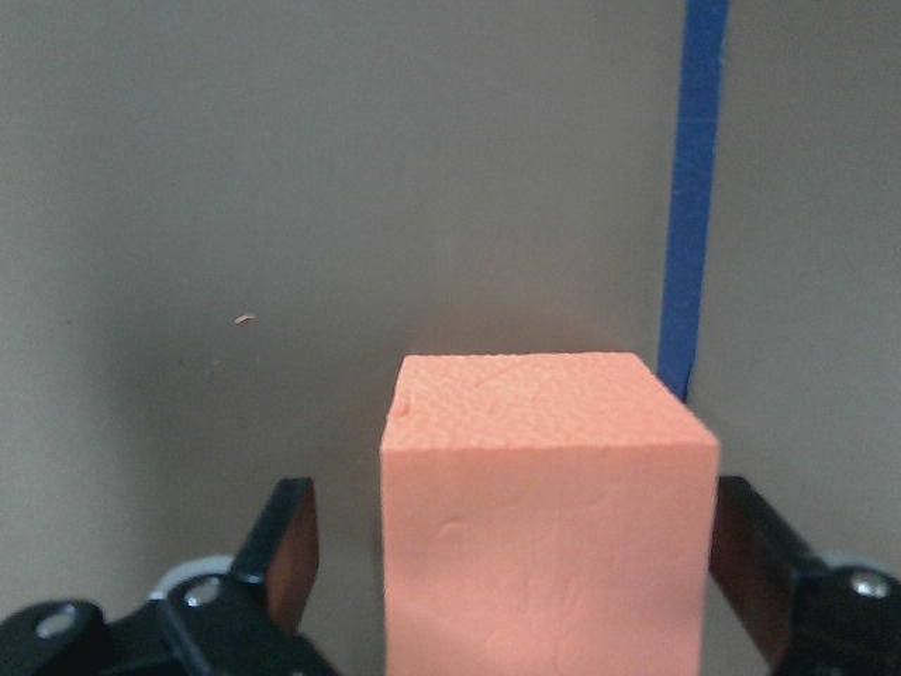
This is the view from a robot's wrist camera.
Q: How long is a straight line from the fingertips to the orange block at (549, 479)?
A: About 4.7 centimetres.
